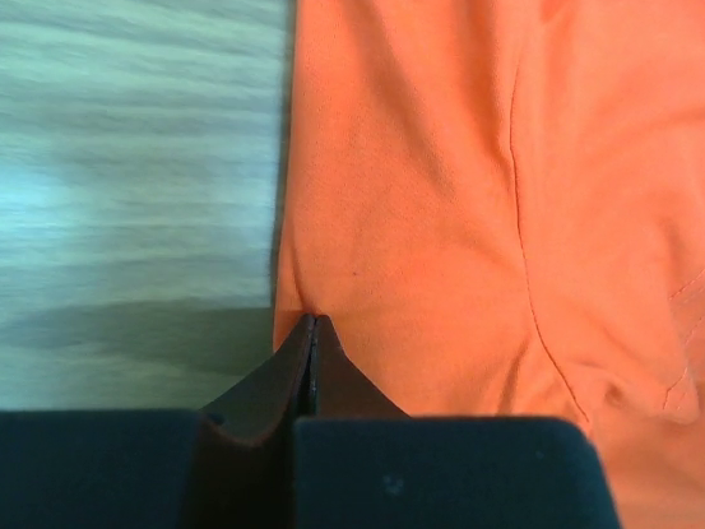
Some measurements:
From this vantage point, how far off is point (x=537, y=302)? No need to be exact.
Approximately 18 cm.
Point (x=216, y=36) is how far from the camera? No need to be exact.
About 13 cm.
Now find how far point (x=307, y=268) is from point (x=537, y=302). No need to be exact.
Around 9 cm.
